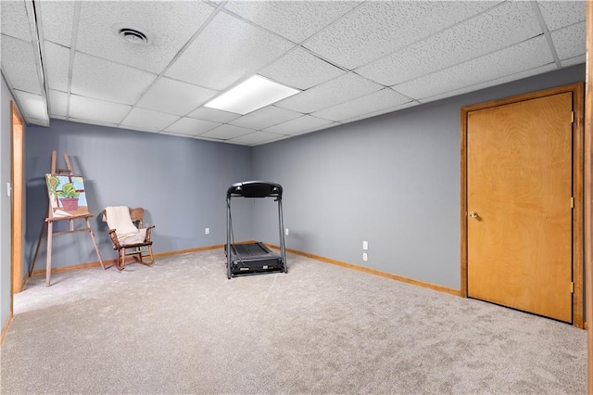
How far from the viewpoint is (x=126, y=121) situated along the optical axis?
13.9 feet

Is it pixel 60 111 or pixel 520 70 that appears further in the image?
pixel 60 111

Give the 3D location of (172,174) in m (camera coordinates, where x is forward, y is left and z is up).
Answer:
(5.27, 2.29, 0.42)

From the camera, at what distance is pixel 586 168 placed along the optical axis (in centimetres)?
67

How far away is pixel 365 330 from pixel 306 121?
2.90m

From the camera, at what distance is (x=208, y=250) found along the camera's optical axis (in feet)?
18.4

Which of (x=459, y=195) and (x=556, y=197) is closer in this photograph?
(x=556, y=197)

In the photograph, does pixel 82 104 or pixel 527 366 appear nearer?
pixel 527 366

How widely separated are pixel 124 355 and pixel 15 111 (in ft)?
9.25

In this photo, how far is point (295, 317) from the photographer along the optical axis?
8.57 ft

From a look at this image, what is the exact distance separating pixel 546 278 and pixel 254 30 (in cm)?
323

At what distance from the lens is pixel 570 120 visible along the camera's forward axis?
2.47m

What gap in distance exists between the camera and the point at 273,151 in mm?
5848

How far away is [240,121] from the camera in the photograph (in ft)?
13.9

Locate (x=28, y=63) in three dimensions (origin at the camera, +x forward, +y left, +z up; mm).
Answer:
(2219, 2095, 1046)

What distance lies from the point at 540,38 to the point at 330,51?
144 cm

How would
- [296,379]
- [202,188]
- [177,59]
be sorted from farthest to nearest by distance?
[202,188] → [177,59] → [296,379]

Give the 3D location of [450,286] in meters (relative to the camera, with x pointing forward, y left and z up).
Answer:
(3.22, -1.75, -1.01)

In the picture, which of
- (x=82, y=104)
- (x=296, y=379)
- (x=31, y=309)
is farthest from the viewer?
(x=82, y=104)

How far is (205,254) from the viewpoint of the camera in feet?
17.3

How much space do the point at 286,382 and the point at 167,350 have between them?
0.95m

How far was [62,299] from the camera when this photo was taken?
3.07 meters

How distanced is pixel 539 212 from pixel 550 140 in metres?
0.66
